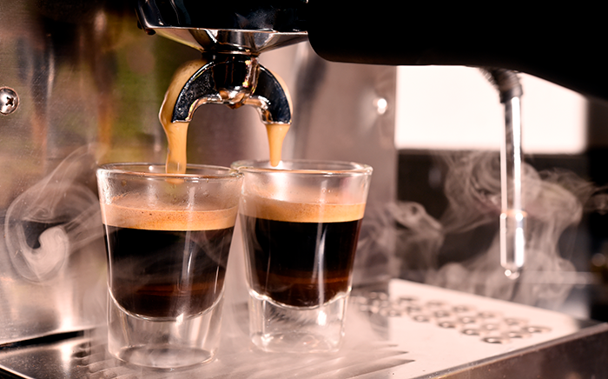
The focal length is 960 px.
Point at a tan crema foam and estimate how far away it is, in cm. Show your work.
Location: (166, 217)
Opposite edges: (102, 214), (234, 221)
Span in pixels = √((234 - 102)² + (221 - 214)²) = 132 px
Real span ≈ 4.5 cm
Depth = focal length · real span / span in pixels = 960 · 4.5 / 132 = 32.7 cm
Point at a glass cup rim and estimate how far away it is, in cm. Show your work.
Location: (148, 174)
Opposite edges: (97, 169), (241, 174)
Span in pixels = √((241 - 97)² + (174 - 169)²) = 144 px
Real span ≈ 5.2 cm
Depth = focal length · real span / span in pixels = 960 · 5.2 / 144 = 34.7 cm
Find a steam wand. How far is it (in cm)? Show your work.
Location: (510, 172)
Opposite edges: (506, 69), (515, 278)
Span in pixels = √((515 - 506)² + (278 - 69)²) = 209 px
Real span ≈ 8.4 cm
Depth = focal length · real span / span in pixels = 960 · 8.4 / 209 = 38.6 cm
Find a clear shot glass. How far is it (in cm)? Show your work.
Location: (167, 259)
Opposite edges: (161, 367), (163, 165)
Span in pixels = √((163 - 161)² + (367 - 165)²) = 202 px
Real span ≈ 6.9 cm
Depth = focal length · real span / span in pixels = 960 · 6.9 / 202 = 32.8 cm
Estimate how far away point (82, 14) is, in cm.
36.7
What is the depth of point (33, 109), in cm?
35.8
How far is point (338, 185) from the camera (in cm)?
36.0
